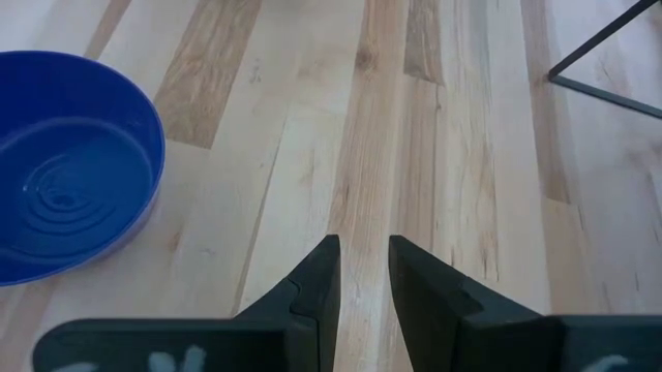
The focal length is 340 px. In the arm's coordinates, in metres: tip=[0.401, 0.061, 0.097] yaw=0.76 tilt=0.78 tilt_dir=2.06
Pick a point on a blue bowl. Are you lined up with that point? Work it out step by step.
Blue bowl: at (81, 129)
Spot straight below the gripper: (305, 281)
Offset right in the image ≈ -0.141 m
Offset up in the image ≈ 0.085 m
Image right, in the arm's axes = (cos(yaw), sin(yaw)) = (cos(0.76), sin(0.76)) = (0.725, 0.689)
Image up, in the arm's axes = (-sin(yaw), cos(yaw)) = (-0.689, 0.725)
Move = offset right · image right + offset up · image up = -0.141 · (0.725, 0.689) + 0.085 · (-0.689, 0.725) = (-0.161, -0.036) m
Target = tip + move = (0.401, 0.061) + (-0.161, -0.036) = (0.240, 0.025) m
Distance to move = √((-0.161)² + (-0.036)²) = 0.165 m
Lined up (within 0.02 m)? 0.165 ≥ 0.02, so no
